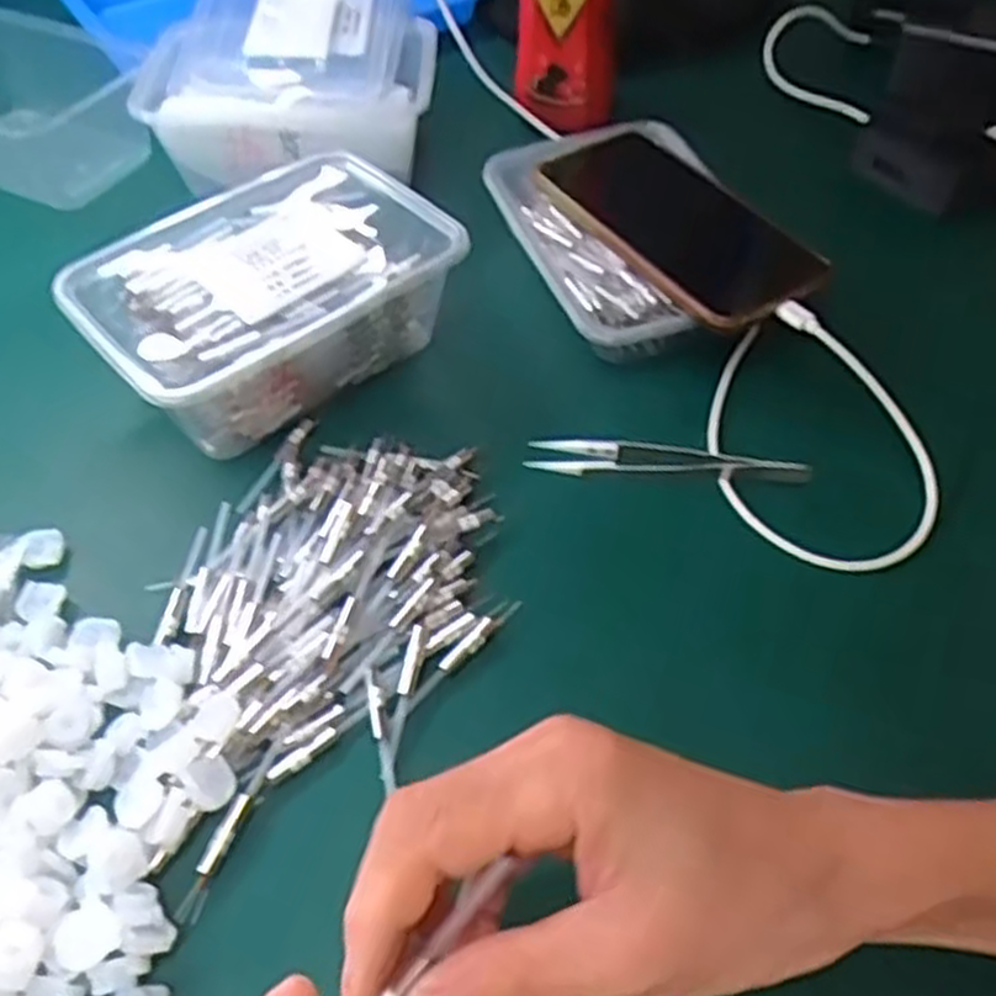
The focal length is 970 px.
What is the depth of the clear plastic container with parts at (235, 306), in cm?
47.8
